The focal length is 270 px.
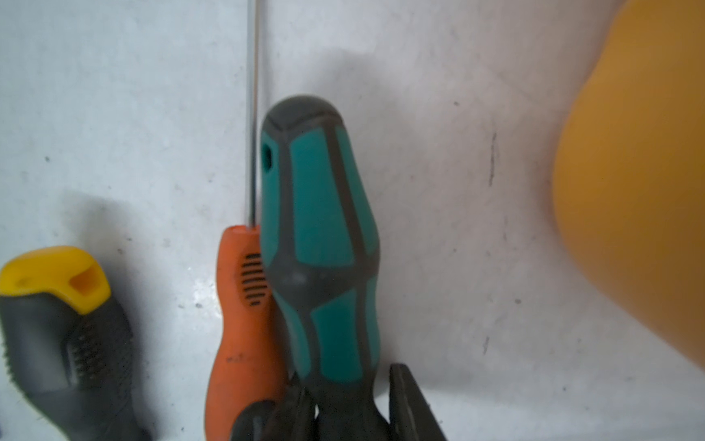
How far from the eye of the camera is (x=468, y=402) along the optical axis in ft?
0.314

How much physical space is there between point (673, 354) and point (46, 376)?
192 millimetres

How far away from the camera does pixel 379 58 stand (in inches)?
2.98

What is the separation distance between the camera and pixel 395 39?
75 mm

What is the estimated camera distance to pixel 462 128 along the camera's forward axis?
78 millimetres

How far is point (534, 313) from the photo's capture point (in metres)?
0.088

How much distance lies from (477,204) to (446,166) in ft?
0.046

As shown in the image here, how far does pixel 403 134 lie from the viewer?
0.079 m

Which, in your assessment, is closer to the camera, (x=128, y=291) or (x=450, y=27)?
(x=450, y=27)

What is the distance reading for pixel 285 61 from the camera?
0.077 meters

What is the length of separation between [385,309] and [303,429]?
0.039m

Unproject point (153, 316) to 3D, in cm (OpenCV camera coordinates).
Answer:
(-7.0, 3.2, 9.6)

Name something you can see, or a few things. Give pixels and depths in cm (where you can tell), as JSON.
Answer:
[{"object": "slim orange screwdriver", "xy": [243, 319], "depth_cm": 8.1}, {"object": "green-and-grey handled screwdriver", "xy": [320, 216]}]

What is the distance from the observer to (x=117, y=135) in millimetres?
84

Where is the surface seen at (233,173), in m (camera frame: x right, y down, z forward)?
(-0.036, -0.013, 0.084)

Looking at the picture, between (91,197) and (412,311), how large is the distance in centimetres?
11.0
